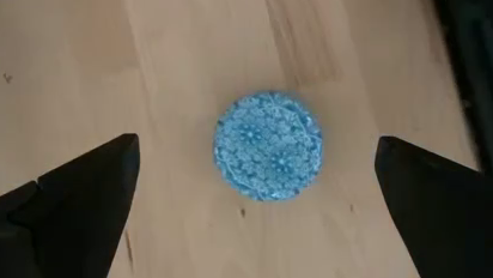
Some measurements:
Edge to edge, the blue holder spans 0.061 metres.
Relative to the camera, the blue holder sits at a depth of 0.216 metres.
